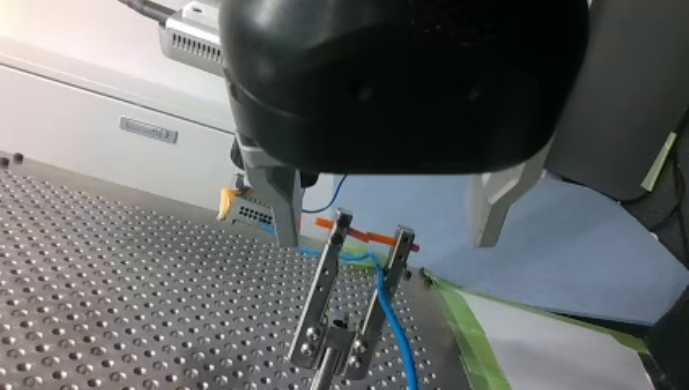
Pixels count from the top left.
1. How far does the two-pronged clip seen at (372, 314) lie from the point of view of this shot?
7.4 inches
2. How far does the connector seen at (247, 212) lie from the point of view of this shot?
15.8 inches
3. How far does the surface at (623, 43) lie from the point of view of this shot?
43.3 inches
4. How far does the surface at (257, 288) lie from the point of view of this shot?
18.7 inches
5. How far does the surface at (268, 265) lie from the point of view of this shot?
21.0 inches
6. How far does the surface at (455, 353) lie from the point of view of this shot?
18.8 inches
